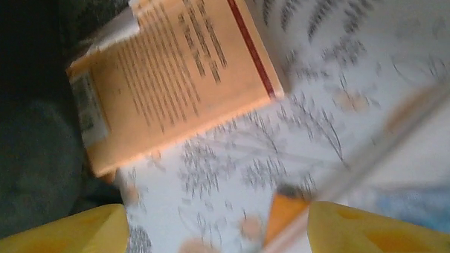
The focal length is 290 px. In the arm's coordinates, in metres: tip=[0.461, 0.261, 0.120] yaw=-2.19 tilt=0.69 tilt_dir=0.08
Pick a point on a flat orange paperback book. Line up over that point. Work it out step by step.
Flat orange paperback book: at (175, 87)
Spot straight below the gripper: (291, 171)
Gap right in the image ≈ -0.071 m
Gap up in the image ≈ 0.055 m
Image right, in the arm's axes = (cos(yaw), sin(yaw)) = (cos(-2.19), sin(-2.19)) = (-0.580, -0.814)
Image up, in the arm's axes = (-sin(yaw), cos(yaw)) = (0.814, -0.580)
Move = gap right × image right + gap up × image up = -0.071 × (-0.580, -0.814) + 0.055 × (0.814, -0.580) = (0.086, 0.026) m
New position = tip + move = (0.461, 0.261) + (0.086, 0.026) = (0.547, 0.287) m
Distance to move = √(0.086² + 0.026²) = 0.090 m
Lined up before moving (within 0.02 m)? 0.090 ≥ 0.02, so no
